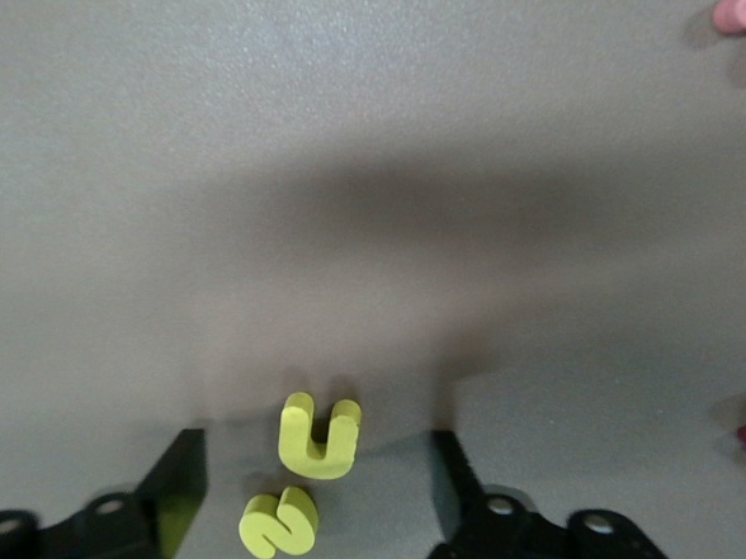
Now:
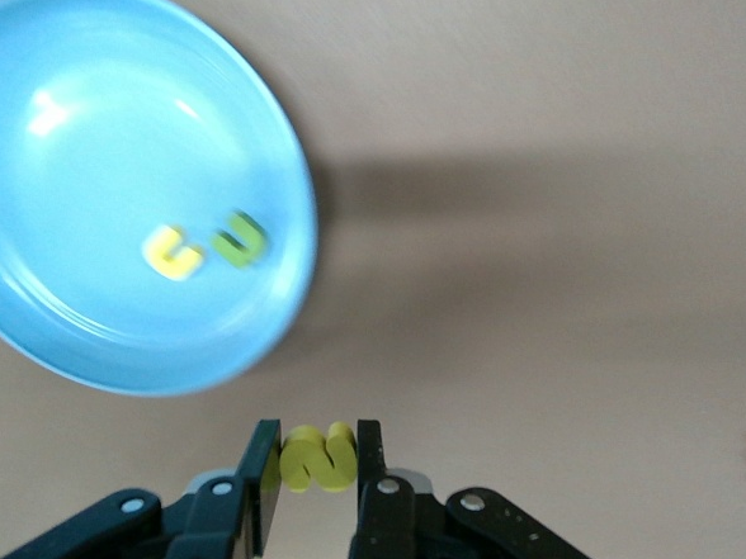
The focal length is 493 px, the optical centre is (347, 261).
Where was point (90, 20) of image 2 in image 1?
out of view
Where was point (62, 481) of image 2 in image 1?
out of view
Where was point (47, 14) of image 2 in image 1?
out of view
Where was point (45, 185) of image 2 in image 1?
out of view
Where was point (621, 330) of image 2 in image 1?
[406, 257]
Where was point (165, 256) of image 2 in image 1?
out of view
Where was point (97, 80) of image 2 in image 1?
out of view
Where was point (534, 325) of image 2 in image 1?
[250, 278]
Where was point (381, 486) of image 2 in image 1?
on the gripper
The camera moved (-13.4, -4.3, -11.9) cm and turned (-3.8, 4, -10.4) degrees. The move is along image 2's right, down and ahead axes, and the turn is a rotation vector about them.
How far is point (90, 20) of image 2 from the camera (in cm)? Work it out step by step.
Same point in image 1: out of view, so can't triangulate
Estimated depth ≈ 21.3 cm
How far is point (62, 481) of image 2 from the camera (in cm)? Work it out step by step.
Same point in image 1: out of view, so can't triangulate
Estimated depth ≈ 32.1 cm
